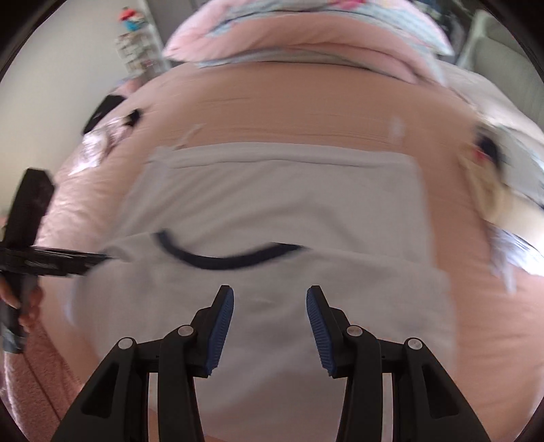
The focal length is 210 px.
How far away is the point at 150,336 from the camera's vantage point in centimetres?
14.6

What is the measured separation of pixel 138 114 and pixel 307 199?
59.4 centimetres

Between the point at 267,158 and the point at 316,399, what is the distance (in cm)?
24.1

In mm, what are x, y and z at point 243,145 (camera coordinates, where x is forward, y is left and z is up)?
(257, 40, 118)

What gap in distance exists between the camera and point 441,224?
0.159 m

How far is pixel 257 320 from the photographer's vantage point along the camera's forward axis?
14.6 cm

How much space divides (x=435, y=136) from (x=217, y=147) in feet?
1.109

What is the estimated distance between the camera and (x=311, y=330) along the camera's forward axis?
0.448 ft

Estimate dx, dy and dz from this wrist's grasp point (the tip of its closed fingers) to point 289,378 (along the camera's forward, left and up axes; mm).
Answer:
(-9, -10, -64)

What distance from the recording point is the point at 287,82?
37.8 centimetres

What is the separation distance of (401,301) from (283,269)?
9.9cm

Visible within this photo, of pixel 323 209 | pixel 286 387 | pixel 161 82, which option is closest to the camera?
pixel 286 387

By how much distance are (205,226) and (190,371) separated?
15.2 cm

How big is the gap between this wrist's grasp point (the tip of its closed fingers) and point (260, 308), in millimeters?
30

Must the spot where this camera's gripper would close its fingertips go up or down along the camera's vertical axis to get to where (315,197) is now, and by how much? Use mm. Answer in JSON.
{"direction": "up", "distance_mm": 72}

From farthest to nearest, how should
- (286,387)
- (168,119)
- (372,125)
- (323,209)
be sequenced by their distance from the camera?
(168,119)
(372,125)
(323,209)
(286,387)

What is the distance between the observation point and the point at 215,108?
0.349 metres

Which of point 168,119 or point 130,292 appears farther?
point 168,119

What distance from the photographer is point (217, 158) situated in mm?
251

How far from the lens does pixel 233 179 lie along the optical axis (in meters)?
0.225

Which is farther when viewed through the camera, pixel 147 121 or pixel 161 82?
pixel 161 82

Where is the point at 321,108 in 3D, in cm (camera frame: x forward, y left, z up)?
(29.0, -7.8, 20.5)

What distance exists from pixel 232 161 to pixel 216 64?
0.683 metres

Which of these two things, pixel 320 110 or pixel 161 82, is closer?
pixel 320 110

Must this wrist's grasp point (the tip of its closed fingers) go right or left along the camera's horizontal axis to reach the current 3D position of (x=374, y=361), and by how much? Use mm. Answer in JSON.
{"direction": "right", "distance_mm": 34}

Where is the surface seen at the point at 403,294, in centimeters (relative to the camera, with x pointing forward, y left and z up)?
(13.6, -10.2, -4.7)

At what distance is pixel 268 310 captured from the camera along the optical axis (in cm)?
14.9
